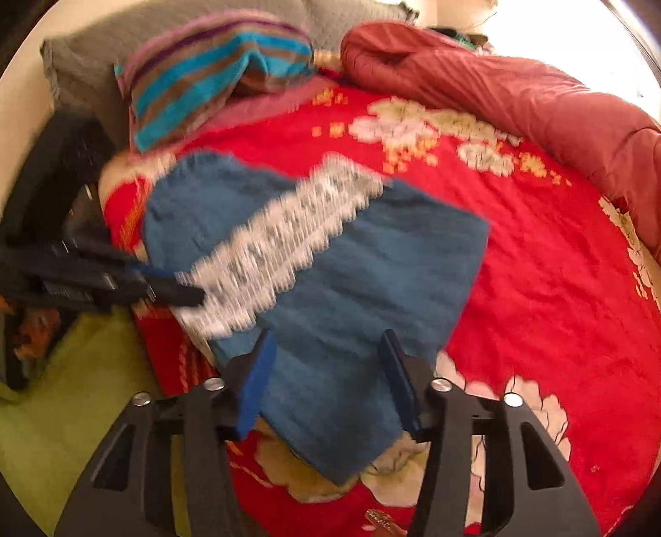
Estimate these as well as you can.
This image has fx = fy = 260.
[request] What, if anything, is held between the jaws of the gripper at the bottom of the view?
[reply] Nothing; the jaws are open.
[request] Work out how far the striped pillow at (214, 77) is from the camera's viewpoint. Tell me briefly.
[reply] 43.1 cm.
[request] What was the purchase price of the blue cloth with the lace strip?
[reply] The price of the blue cloth cannot be determined from the photo.
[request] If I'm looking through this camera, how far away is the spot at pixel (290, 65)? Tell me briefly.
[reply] It's roughly 55.2 cm from the lens.
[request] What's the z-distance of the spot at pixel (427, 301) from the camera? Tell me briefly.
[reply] It's 15.2 cm away.
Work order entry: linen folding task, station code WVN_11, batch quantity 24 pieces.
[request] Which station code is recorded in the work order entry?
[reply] The recorded station code is WVN_11.
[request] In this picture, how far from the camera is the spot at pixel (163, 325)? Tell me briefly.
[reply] Around 17.1 cm.
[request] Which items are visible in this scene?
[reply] The scene shows a folded item of cloth, a floral bedspread, pillows, a bunched-up cover and black gripper parts.
